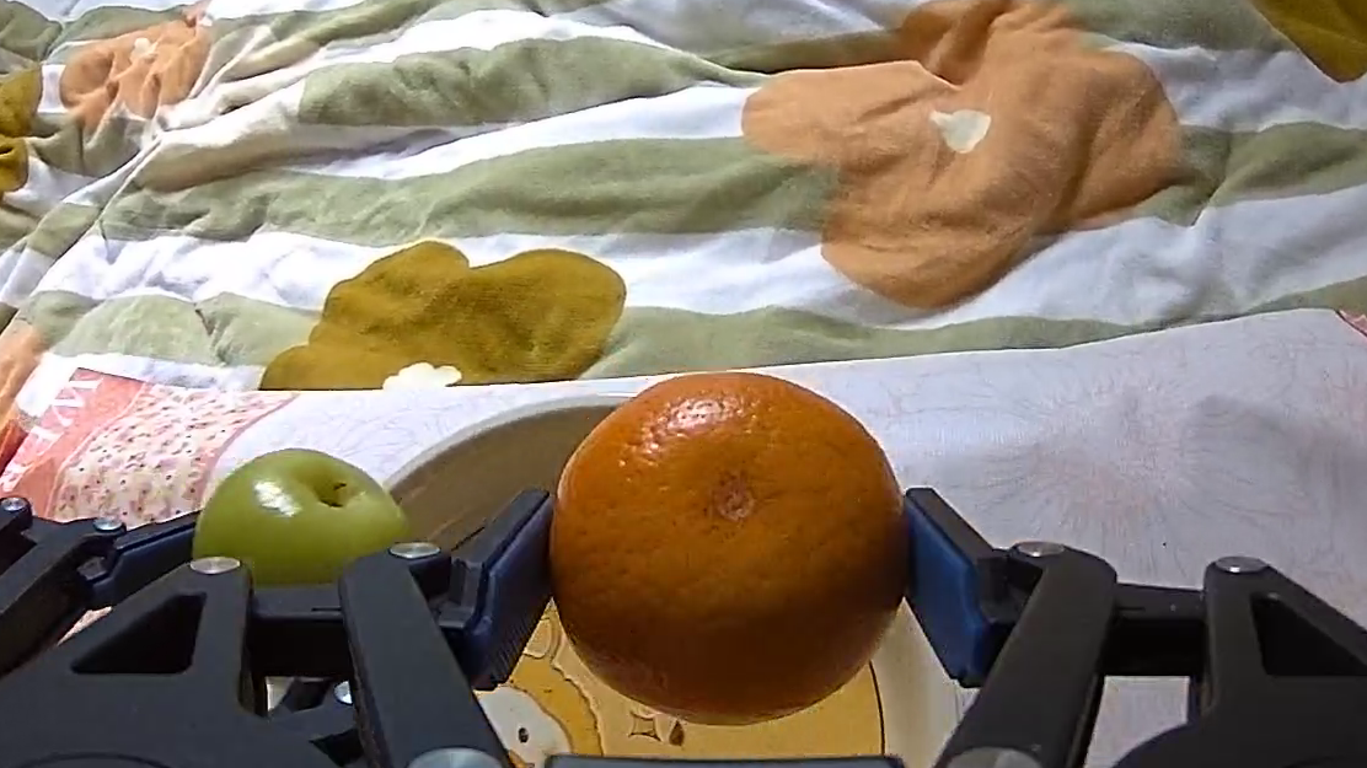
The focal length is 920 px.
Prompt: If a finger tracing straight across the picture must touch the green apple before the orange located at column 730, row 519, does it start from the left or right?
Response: left

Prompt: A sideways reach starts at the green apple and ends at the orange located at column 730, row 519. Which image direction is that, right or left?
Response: right

